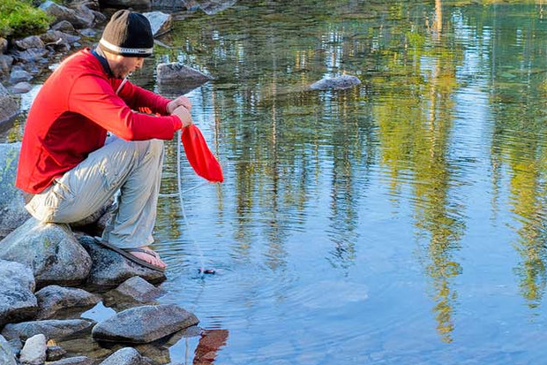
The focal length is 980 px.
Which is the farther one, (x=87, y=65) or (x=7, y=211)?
(x=7, y=211)

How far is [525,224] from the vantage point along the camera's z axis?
31.0 feet

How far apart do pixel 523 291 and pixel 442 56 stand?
885 centimetres

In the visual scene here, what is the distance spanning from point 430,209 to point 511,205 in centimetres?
83

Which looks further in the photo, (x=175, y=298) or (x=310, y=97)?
(x=310, y=97)

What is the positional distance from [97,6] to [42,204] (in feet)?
42.8

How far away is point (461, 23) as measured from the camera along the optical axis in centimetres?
1887

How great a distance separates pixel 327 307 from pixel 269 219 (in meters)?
2.03

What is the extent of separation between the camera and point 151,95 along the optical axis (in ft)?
29.1

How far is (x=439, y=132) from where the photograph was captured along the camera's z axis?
1238 centimetres

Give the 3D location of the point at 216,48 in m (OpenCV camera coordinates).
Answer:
(-1.00, -2.40, 17.83)

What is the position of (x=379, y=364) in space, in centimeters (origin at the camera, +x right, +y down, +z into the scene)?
(79, 135, 718)

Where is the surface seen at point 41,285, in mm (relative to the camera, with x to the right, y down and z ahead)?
(-1962, 885, 8615)

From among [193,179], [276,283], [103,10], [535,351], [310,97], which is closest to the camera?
[535,351]

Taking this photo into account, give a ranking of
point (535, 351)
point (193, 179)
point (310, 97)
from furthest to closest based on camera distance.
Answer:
point (310, 97) > point (193, 179) > point (535, 351)

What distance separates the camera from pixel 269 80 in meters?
15.3

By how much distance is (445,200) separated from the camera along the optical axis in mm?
10189

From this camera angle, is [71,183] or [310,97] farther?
[310,97]

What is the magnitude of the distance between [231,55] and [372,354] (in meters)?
10.6

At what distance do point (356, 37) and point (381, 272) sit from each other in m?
10.1

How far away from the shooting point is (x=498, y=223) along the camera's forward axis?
950cm

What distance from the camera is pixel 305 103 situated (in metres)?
13.9

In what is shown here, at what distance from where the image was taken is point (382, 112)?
1330 cm
